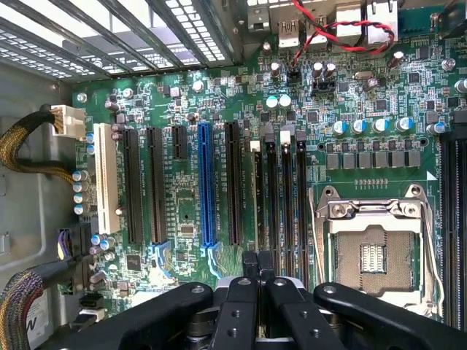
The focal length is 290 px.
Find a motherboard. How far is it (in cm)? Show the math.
Location: (307, 163)
Edges: (76, 158), (440, 163)
Size in the image = √((440 - 76)² + (163 - 158)²) = 364 px
Physical size ≈ 27.3 cm
Depth = focal length · physical size / size in the image = 290 · 27.3 / 364 = 21.8 cm
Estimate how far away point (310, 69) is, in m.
0.202
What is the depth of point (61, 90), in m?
0.234
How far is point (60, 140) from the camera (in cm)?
23.1
